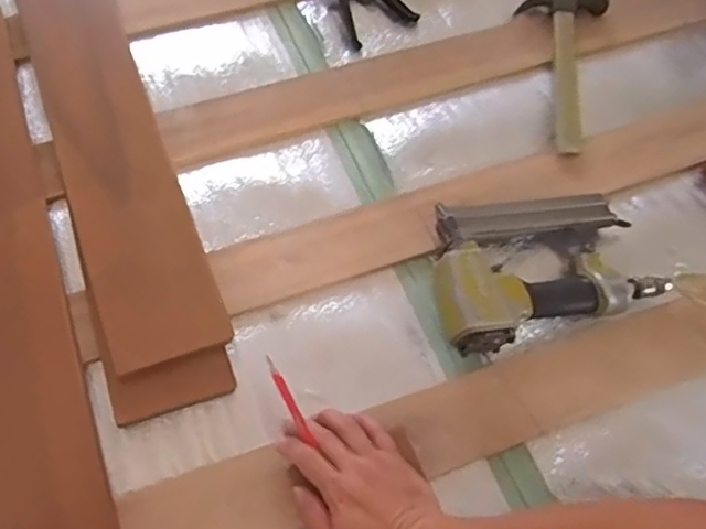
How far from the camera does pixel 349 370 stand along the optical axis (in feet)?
2.356

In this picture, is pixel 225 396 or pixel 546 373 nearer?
pixel 225 396

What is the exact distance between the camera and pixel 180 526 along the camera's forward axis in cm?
61.7

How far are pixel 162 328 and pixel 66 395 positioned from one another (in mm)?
115

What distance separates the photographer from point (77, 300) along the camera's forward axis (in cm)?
67.9

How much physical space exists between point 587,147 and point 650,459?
1.229 feet

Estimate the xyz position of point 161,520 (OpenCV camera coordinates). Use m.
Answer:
(-0.185, 0.243, 0.611)

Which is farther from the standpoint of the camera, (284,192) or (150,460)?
(284,192)

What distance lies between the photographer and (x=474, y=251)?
0.756 metres

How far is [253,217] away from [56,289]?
0.243 m

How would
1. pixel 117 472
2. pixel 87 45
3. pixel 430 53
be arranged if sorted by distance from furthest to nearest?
pixel 430 53 > pixel 87 45 > pixel 117 472

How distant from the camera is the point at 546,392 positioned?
0.772 meters

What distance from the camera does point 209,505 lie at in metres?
0.632

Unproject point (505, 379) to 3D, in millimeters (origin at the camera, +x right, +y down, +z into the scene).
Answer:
(154, 120, 757)

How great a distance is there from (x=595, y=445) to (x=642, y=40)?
24.66 inches

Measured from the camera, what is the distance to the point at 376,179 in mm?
834

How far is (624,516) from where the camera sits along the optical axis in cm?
42.2

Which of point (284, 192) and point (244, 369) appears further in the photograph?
point (284, 192)

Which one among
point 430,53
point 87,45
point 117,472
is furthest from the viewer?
point 430,53

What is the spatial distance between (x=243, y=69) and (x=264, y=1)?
0.463 feet

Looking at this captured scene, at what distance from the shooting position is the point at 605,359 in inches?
31.60

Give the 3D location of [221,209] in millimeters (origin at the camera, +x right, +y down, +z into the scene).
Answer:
(-160, -65, 751)

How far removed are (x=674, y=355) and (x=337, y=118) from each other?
1.554ft
